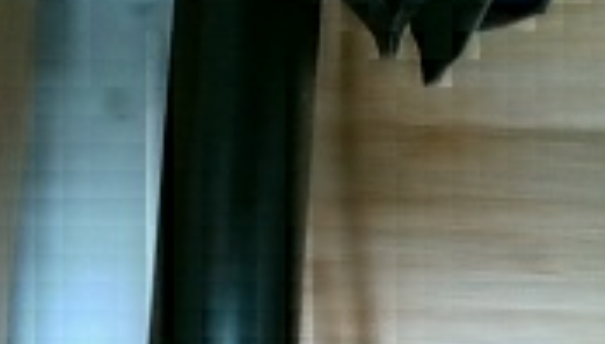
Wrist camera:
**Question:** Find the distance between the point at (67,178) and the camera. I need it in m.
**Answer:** Looks like 0.228 m.

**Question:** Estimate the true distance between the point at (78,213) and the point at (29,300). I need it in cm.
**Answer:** Best guess: 2.1 cm.

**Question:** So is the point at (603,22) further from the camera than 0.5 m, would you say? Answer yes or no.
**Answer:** no

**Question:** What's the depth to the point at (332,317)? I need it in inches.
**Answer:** 8.4 in, roughly.

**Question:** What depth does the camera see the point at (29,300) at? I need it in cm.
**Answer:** 22.4 cm from the camera.

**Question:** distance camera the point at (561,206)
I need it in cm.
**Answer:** The camera is 20.9 cm from the point at (561,206).

